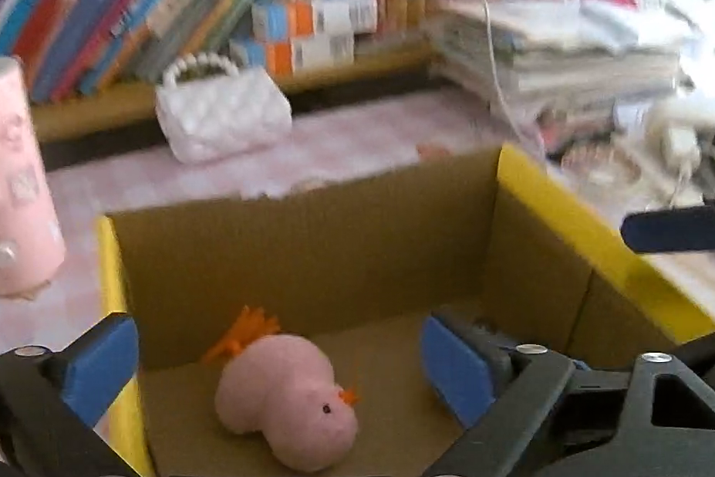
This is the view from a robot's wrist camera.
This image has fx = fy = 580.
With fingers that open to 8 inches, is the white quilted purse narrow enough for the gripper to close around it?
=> yes
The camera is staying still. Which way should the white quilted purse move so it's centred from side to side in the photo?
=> right
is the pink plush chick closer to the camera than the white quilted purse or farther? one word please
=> closer
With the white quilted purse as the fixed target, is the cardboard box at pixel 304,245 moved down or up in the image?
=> up
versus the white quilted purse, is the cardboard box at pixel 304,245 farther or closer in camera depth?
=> closer
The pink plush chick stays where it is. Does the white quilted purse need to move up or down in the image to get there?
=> down
